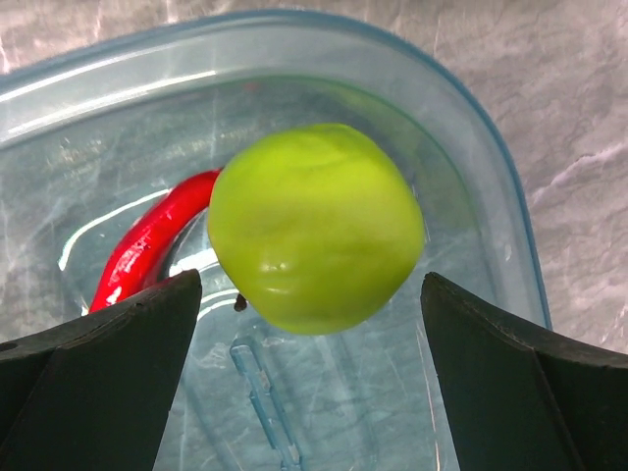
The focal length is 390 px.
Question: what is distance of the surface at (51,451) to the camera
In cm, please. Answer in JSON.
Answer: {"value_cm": 7.3}

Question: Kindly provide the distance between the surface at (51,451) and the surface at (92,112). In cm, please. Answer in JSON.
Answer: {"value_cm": 15.7}

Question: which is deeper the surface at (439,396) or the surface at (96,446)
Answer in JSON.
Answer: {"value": "surface at (439,396)"}

